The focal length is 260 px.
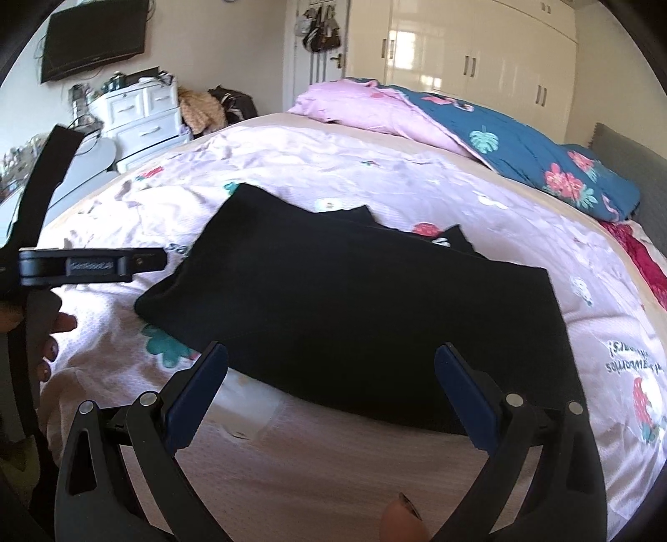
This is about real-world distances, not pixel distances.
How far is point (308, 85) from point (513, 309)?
3417mm

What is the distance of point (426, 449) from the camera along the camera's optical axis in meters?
0.132

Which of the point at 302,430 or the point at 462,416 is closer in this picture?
the point at 462,416

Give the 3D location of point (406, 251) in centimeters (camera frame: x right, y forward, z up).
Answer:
(8.3, 27.4, 2.5)

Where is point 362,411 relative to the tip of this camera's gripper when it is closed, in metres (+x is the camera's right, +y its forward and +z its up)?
(0.019, 0.020, -0.053)

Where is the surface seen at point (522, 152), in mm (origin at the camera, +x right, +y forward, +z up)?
(711, 670, 452)

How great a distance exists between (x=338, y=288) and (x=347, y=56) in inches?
109.53

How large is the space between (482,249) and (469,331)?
0.602ft

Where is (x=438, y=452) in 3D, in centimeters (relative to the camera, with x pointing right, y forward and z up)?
(7.2, 12.9, -11.9)

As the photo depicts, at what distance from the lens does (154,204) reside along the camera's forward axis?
1.112 ft

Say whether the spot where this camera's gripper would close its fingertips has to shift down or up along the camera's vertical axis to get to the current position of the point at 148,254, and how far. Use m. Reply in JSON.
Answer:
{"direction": "up", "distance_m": 0.051}

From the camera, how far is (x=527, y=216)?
0.415 meters

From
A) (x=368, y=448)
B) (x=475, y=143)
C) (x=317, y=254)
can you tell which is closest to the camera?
(x=368, y=448)

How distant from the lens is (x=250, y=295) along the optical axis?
212 millimetres

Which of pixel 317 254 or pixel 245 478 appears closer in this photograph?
pixel 245 478

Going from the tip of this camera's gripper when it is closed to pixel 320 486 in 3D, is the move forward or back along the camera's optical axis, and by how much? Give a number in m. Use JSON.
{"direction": "back", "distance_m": 0.019}

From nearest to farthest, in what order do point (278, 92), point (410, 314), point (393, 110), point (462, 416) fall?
point (462, 416) < point (410, 314) < point (393, 110) < point (278, 92)

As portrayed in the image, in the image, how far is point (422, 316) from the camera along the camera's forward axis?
207 mm

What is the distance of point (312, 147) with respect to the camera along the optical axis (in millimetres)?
556

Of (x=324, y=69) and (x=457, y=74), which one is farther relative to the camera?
(x=324, y=69)

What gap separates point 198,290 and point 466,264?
0.284m

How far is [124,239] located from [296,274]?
0.897 feet

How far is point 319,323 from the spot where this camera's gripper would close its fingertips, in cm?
7.0

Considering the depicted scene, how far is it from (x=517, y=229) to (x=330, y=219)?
351 millimetres

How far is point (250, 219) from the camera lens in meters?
0.277

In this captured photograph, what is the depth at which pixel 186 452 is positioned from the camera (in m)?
0.114

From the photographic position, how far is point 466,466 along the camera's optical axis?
11.8cm
